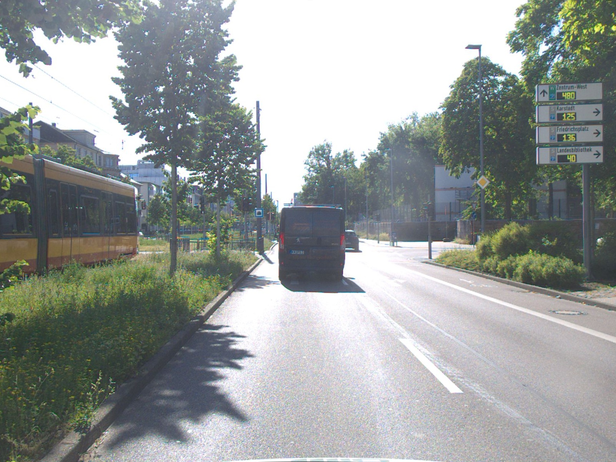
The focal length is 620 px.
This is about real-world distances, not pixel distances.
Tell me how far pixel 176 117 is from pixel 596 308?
35.1ft

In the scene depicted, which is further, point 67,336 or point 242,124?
point 242,124

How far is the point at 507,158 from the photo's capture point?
87.4ft

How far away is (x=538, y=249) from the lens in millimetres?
20234

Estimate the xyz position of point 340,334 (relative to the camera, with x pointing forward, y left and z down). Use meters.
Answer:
(9.10, -0.47, 1.45)

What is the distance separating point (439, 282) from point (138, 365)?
45.8 ft

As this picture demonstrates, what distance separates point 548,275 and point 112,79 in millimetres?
12578

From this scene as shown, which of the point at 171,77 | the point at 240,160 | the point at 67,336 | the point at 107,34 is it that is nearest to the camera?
the point at 107,34

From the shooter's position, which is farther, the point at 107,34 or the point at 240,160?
the point at 240,160

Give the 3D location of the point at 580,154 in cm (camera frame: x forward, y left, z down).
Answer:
(1754, -769, -207)

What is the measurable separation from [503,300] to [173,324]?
8132mm

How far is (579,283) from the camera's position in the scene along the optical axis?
16.3m

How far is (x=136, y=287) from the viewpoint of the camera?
1240 cm

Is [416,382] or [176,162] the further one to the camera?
[176,162]

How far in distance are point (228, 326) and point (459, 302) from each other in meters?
5.86

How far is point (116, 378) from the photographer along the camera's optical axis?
576 centimetres

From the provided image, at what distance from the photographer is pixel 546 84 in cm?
2084

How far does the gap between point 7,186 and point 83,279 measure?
339 inches

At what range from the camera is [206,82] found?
1608 centimetres

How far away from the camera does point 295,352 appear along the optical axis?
7.81 metres

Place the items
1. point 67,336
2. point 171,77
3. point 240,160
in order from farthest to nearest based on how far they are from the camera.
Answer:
point 240,160, point 171,77, point 67,336

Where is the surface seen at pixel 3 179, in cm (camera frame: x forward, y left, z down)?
(587, 288, -46)

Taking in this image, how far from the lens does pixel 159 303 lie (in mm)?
9984
